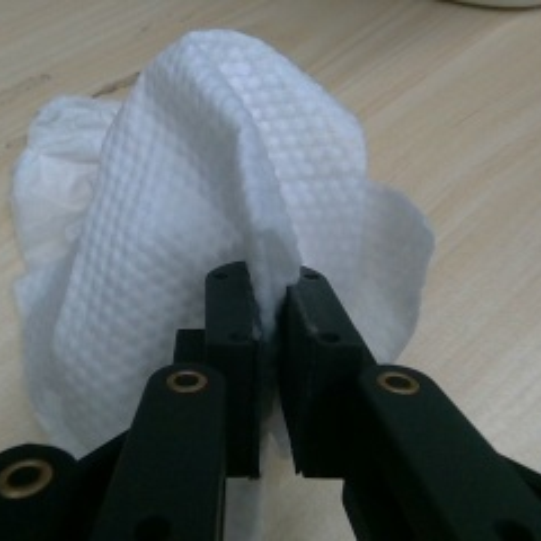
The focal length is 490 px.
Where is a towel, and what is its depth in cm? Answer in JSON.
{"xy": [192, 192], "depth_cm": 11.8}
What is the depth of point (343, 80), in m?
0.200
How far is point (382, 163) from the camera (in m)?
0.181
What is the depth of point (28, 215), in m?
0.166
